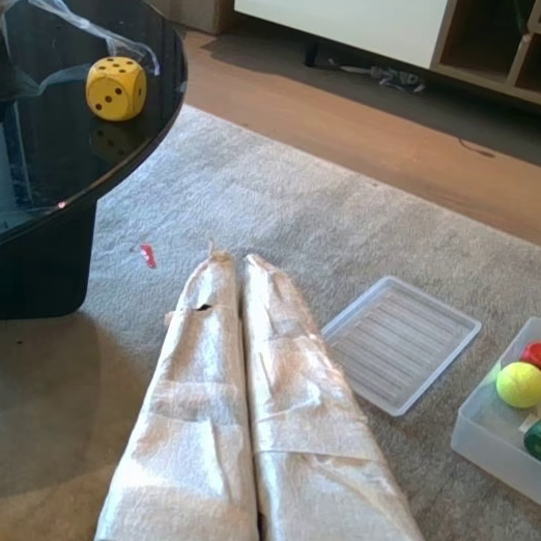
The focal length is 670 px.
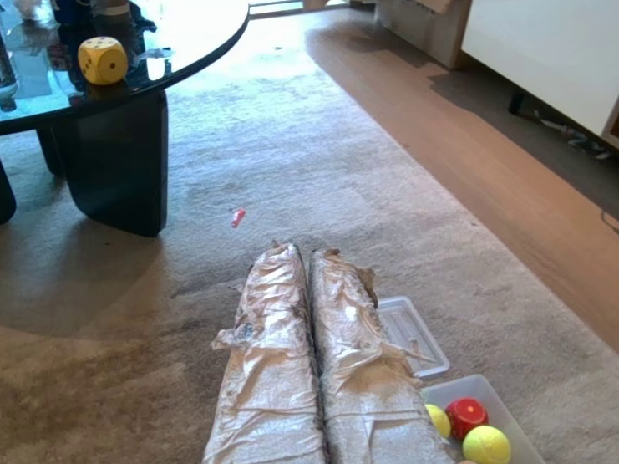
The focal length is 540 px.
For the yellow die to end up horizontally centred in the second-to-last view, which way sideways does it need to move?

Right.

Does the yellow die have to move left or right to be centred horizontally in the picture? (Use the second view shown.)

Right.

